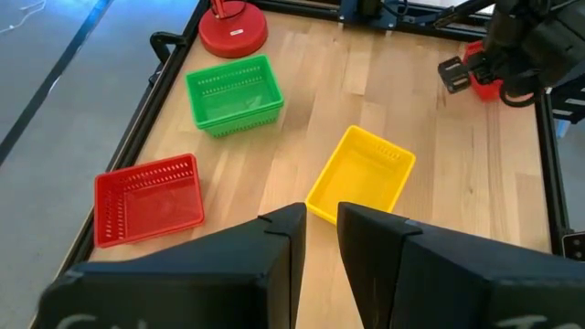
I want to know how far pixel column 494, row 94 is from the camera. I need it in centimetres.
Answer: 57 centimetres
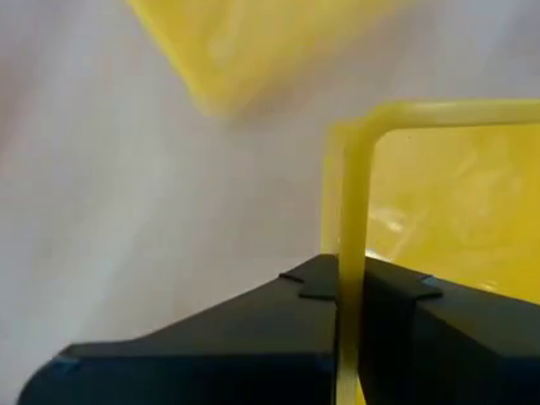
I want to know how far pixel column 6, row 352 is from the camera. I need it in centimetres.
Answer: 26 centimetres
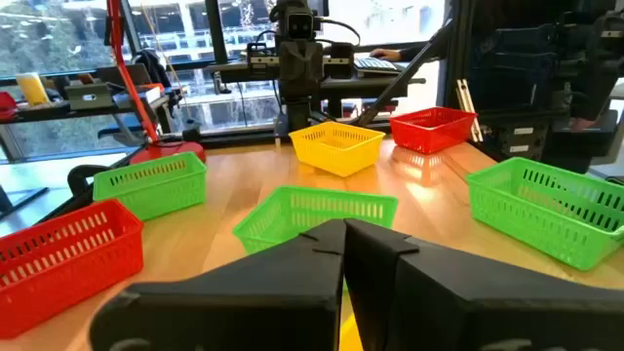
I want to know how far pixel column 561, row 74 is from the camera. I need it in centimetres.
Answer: 77 centimetres
